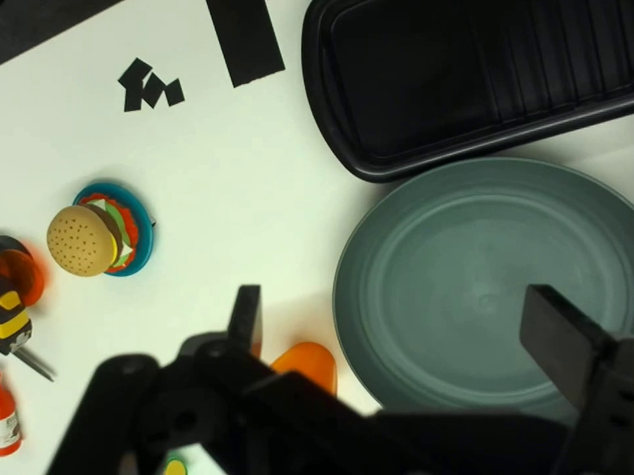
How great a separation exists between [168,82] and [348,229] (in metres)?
0.210

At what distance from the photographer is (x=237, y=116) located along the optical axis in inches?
16.76

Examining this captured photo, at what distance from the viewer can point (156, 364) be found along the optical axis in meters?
0.110

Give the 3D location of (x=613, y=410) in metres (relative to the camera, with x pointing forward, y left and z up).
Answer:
(0.090, -0.053, -0.031)

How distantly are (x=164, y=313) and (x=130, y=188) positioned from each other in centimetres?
13.4

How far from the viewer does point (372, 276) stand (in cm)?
42.2

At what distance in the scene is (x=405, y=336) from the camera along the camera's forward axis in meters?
0.439

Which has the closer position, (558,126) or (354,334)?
(558,126)

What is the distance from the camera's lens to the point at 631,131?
0.358m

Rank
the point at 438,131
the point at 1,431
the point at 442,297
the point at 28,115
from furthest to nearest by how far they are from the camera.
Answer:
the point at 1,431, the point at 28,115, the point at 442,297, the point at 438,131

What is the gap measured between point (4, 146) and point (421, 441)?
55.2 cm

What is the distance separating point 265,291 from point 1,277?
0.282 m

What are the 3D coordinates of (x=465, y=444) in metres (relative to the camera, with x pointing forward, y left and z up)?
(0.089, -0.027, -0.038)

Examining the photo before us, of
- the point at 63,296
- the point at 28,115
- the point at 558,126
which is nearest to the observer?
the point at 558,126

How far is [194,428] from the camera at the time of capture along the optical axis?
0.115m

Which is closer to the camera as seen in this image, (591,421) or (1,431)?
(591,421)

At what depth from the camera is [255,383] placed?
0.097 metres

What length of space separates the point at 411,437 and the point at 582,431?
0.028m

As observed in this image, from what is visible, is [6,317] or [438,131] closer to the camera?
[438,131]

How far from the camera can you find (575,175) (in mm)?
344

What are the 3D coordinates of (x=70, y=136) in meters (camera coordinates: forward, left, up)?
(0.473, 0.246, 0.101)

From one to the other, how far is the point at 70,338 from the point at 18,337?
55mm

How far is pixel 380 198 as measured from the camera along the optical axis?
0.416 m
